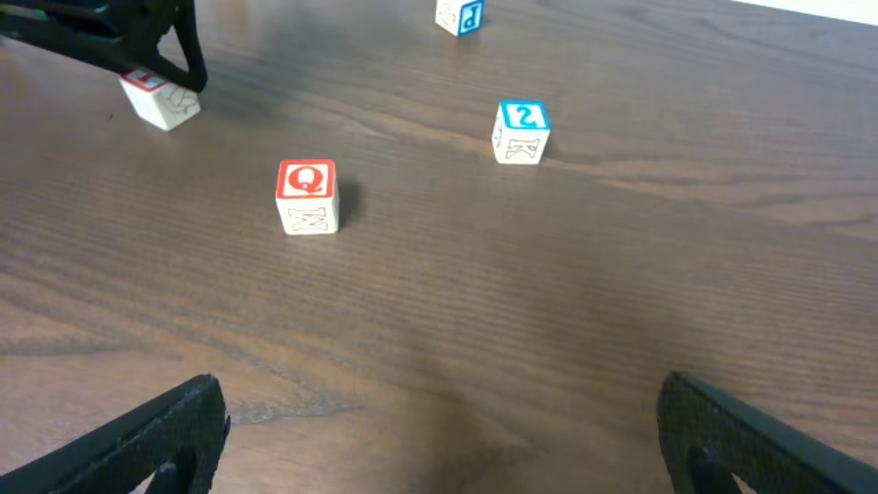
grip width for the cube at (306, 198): 3.2 centimetres.
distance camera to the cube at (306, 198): 23.4 centimetres.
